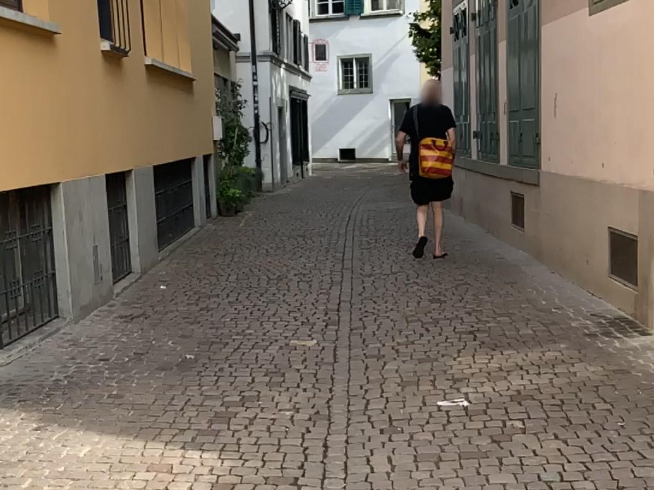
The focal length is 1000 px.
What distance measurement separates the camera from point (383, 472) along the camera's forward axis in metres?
4.19

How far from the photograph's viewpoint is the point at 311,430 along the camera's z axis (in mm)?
4801

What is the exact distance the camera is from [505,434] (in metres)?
4.62

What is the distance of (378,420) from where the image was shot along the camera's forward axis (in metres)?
4.92

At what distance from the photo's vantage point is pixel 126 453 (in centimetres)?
444
